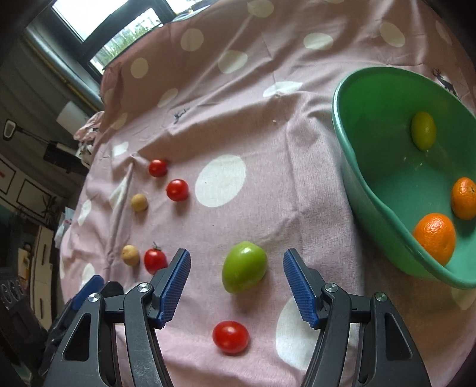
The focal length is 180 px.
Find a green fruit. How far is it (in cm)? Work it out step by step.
Location: (245, 263)
Edges: (225, 259), (261, 278)
Size in pixels = √((261 − 225)² + (278 − 259)²) = 41 px
True size ≈ 3.2 cm
Depth = focal length × true size / size in pixels = 180 × 3.2 / 41 = 14.0 cm
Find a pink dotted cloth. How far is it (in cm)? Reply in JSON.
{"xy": [225, 93], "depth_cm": 27.8}
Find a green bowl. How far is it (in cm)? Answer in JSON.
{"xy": [394, 183], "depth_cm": 13.0}
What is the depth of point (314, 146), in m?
0.152
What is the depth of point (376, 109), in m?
0.135
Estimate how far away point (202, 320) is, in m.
0.150
